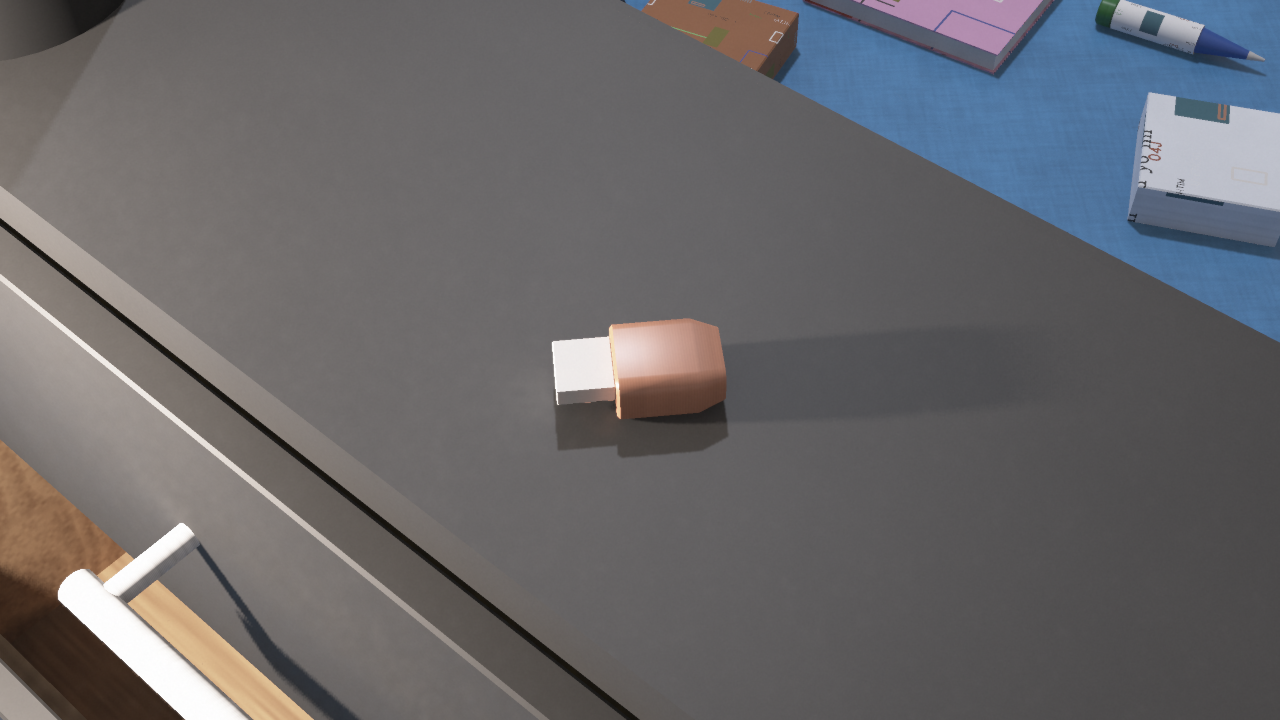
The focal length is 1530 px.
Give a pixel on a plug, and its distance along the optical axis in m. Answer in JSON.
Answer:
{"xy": [644, 368], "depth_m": 0.323}

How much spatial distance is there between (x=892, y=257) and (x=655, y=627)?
0.114 metres

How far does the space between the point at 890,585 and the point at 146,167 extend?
21.3 centimetres

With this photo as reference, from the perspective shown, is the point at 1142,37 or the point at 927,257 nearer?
the point at 927,257

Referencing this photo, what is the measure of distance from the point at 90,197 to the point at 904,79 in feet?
2.019

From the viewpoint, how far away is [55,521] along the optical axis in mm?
627

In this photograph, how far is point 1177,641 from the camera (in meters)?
0.292

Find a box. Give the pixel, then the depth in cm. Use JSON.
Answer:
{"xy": [1207, 169], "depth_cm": 81.1}

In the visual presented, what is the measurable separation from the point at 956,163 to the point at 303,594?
574 millimetres

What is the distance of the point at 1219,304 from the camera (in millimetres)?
784

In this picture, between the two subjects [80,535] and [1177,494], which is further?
[80,535]

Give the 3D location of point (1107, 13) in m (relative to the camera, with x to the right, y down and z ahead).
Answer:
(0.282, -0.209, 0.920)

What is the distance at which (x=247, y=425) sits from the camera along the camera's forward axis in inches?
13.96

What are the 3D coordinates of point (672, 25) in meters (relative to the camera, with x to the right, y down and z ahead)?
(0.019, -0.197, 0.899)

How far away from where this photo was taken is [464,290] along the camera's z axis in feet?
1.163

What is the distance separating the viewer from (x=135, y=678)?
0.632 meters

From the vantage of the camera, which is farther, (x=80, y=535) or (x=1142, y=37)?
(x=1142, y=37)

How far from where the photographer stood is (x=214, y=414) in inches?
14.05

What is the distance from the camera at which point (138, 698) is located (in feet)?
2.052
